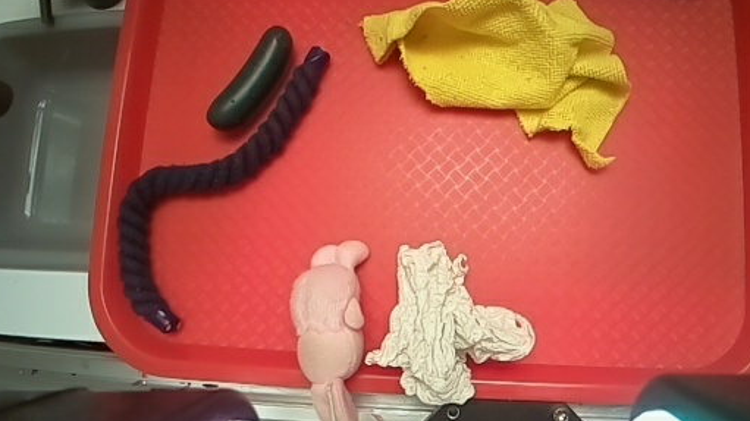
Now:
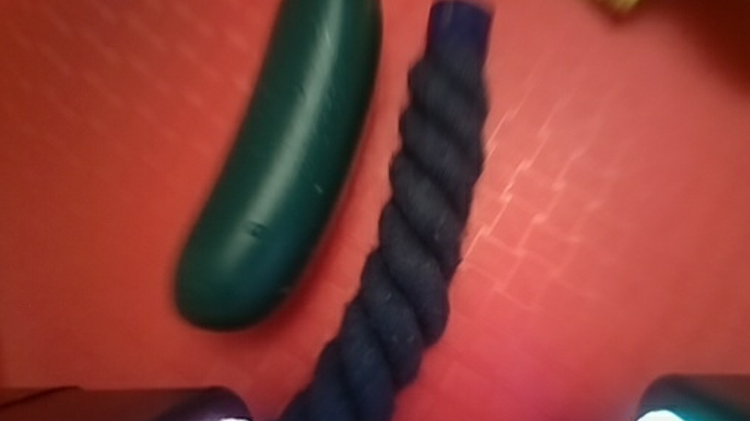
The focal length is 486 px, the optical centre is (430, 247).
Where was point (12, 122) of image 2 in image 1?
[168, 50]
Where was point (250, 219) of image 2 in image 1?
[233, 99]
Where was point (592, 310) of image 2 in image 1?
[334, 160]
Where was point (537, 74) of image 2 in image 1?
[344, 79]
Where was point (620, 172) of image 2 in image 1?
[359, 118]
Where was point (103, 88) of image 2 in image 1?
[203, 48]
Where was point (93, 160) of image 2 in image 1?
[193, 71]
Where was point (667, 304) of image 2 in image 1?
[359, 165]
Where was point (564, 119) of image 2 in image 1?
[347, 96]
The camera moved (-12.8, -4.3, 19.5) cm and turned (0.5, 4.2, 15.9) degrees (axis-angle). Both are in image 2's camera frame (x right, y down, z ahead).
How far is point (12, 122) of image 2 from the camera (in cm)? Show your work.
Match in image 1: (168, 50)
Lens distortion: too large to triangulate
Depth by eye ≈ 10.8 cm
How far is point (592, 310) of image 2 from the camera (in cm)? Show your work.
Match in image 1: (334, 160)
Lens distortion: small
With the camera's turn undone = (334, 160) rotated by (-0.5, -4.2, -15.9) degrees = (277, 198)
Shift in x = 277 − 592 = -315 px
Pixels from centre = 277 − 430 = -153 px
Depth = (focal length × move right − pixels from centre × move ahead) / shift = (486 × (-12.8) − (-153) × 19.5) / (-315) = (-6220.8 − (-2983.5)) / (-315) = -3237.3 / (-315) = 10.3 cm
